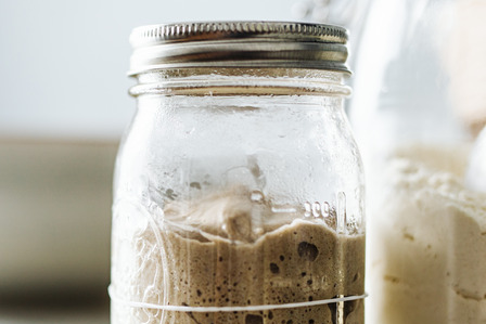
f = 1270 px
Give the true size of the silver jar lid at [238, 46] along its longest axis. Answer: 6.5 cm.
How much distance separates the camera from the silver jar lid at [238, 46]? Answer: It's about 38.4 cm away.
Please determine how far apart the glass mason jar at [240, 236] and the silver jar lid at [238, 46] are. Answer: Somewhere around 5.8 cm.
